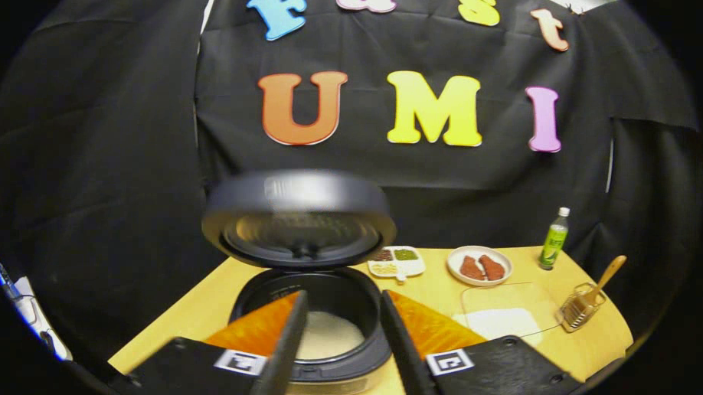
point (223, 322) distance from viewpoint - 16 in
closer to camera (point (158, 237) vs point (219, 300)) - point (219, 300)
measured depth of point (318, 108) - 31 in
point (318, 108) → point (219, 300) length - 29 in
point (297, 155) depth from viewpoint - 33 in
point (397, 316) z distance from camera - 4 in
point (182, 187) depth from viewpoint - 30 in
